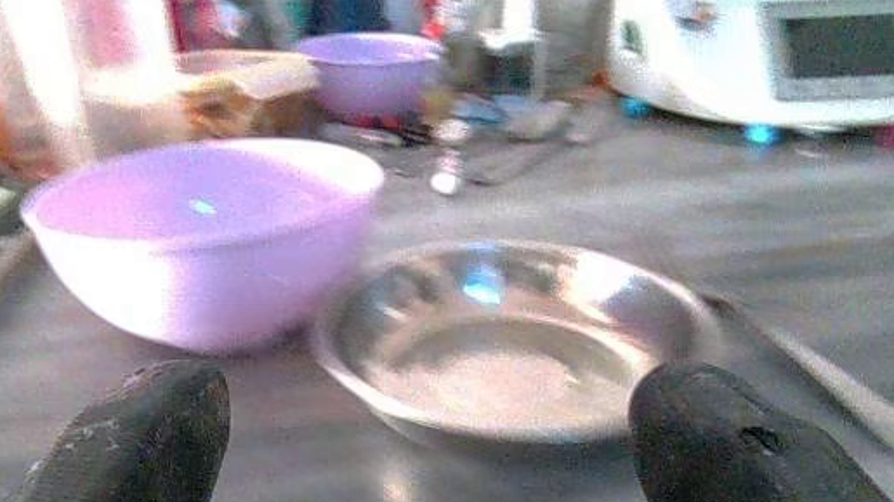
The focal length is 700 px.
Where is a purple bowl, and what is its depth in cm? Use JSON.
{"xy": [207, 247], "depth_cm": 23.1}
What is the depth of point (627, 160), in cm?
51.7
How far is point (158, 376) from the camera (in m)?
0.087
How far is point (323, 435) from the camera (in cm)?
24.3
